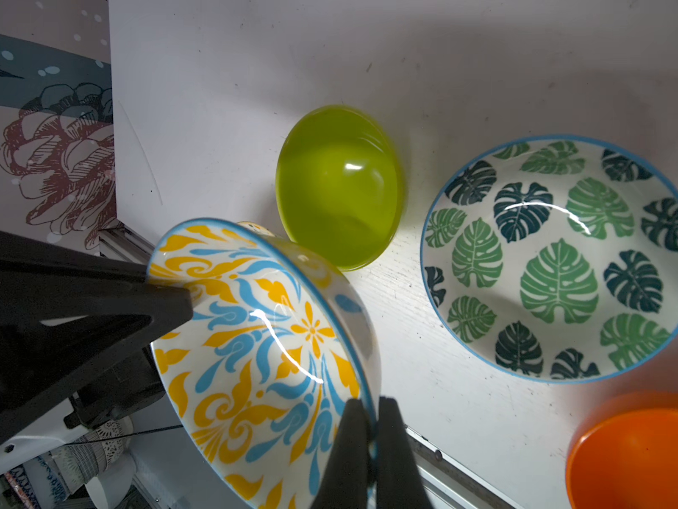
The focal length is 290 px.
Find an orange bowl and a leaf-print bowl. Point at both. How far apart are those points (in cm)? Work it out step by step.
Orange bowl: pixel (675, 459), depth ≈ 17.6 cm
Leaf-print bowl: pixel (560, 260), depth ≈ 17.9 cm
Offset in the image plane ≈ 13.4 cm
Depth offset = 17.9 − 17.6 = 0.3 cm
Distance = √(offset in the image plane² + depth offset²) = √(13.4² + 0.3²) = 13.4 cm
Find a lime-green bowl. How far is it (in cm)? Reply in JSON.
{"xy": [338, 184], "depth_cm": 24.3}
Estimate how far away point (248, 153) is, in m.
0.314
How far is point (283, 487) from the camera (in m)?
0.123
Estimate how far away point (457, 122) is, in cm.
21.1
